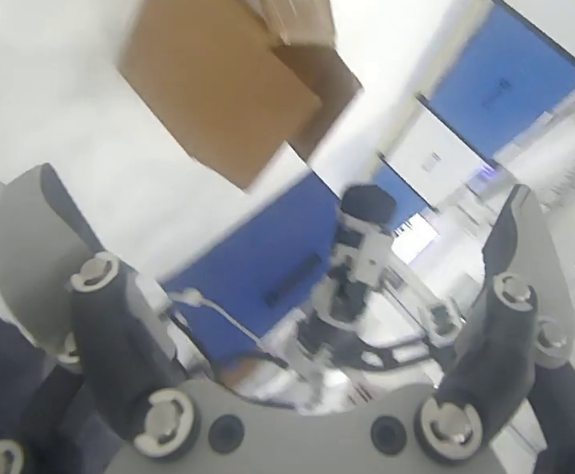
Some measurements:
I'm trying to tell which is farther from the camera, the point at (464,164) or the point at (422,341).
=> the point at (464,164)
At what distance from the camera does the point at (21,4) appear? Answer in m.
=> 0.157 meters
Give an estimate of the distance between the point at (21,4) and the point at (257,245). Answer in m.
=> 0.625 meters
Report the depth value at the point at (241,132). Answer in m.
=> 0.205 meters
